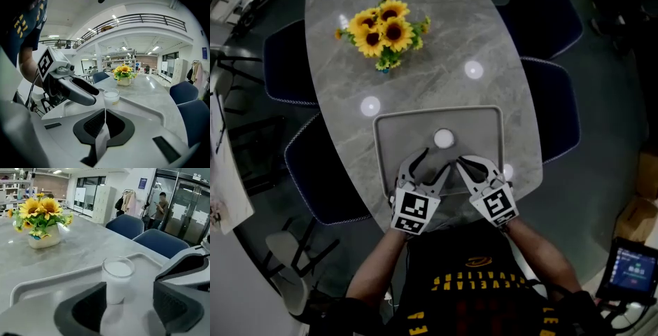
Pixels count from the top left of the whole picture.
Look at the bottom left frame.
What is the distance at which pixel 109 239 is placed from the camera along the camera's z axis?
467 mm

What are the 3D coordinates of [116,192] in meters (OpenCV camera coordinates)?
(0.406, -2.713, 3.547)

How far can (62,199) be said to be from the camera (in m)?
6.250

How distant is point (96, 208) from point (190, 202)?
4.095 meters

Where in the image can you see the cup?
(118, 277)

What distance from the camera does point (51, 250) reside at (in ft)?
1.039

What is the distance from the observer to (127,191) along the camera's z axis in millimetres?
2852

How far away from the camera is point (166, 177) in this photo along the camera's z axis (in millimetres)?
2096

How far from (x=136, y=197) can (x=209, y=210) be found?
2.853 meters

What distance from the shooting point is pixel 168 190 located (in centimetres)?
223.7

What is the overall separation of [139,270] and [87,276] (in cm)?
15.1

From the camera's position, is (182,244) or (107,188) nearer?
(182,244)

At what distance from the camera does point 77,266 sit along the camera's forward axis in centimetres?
27.2

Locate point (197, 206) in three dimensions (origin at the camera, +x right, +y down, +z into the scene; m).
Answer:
(3.127, -1.526, 1.731)

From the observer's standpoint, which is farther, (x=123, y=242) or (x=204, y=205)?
(x=204, y=205)

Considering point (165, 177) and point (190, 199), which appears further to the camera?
point (165, 177)

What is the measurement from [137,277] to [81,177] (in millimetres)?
7309

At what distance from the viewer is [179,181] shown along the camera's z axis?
71.60 inches
